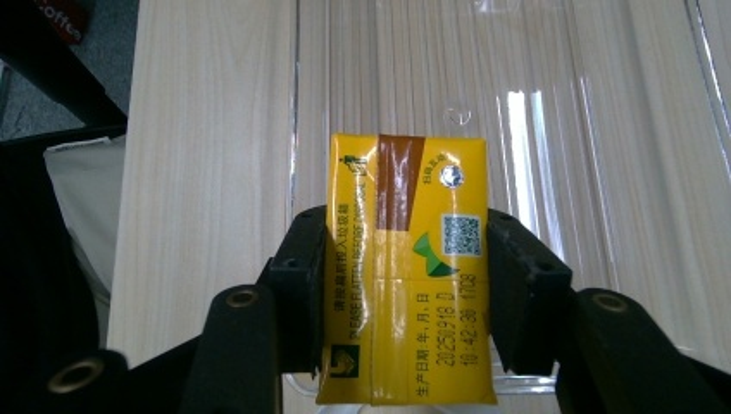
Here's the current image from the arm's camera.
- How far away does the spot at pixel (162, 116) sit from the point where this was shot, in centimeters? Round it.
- 23 centimeters
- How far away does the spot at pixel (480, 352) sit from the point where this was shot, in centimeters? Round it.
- 7 centimeters
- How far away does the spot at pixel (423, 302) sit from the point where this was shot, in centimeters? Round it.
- 7 centimeters
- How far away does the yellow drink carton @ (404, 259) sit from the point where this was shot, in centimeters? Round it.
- 8 centimeters
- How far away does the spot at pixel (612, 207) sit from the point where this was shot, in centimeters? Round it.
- 20 centimeters
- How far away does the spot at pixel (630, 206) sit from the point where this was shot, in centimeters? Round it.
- 20 centimeters
